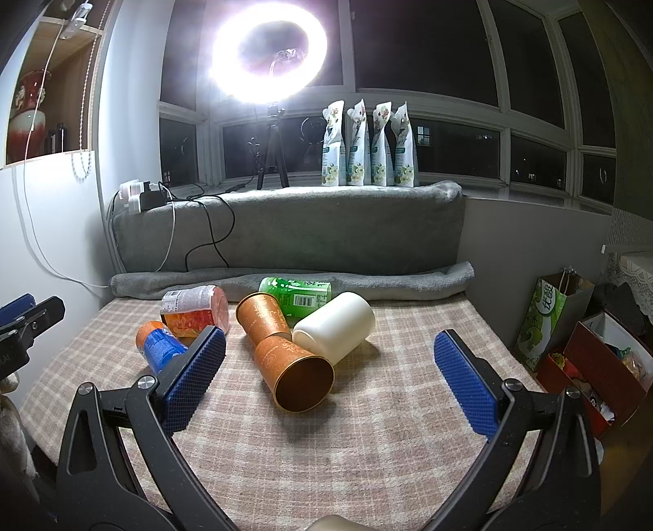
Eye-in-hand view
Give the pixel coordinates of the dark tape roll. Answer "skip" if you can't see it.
skip
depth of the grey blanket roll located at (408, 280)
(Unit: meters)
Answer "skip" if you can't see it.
Roughly 0.444 m from the viewpoint.
